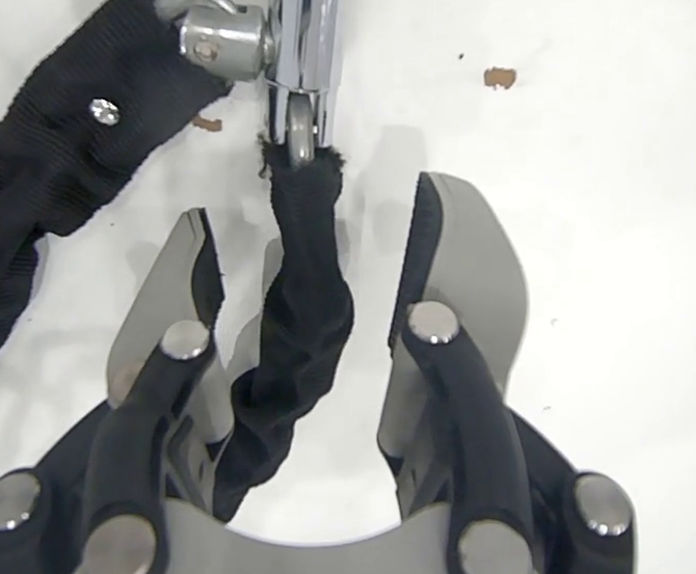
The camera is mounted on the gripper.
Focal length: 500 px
what depth is point 372,411 at
(in centimetres) Roughly is fine. Format: JSON
Answer: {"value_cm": 20}
Please report the distance between the lens and point 276,162. (in centimetres) Roughly is fine. Format: JSON
Answer: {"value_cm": 12}
depth of the lock at pixel 304,20
(in centimetres) Roughly is fine. Format: JSON
Answer: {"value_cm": 10}
What's the 3D distance point 372,411 to the lock at pixel 304,20 (centimetres)? Roughly is fine. Format: JSON
Answer: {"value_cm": 14}
Which of these is closer to the viewer: point 183,312 or point 280,538? Format: JSON
Answer: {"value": "point 183,312"}
which is nearer, point 681,169 or point 410,425
Format: JSON
Answer: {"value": "point 410,425"}
Can you measure point 183,312 to point 276,162 (centimetres)? Roughly is fine. Format: JSON
Answer: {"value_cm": 5}
What is the depth value of point 387,163 (centimetres)? Roughly is fine. Format: JSON
Answer: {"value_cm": 14}
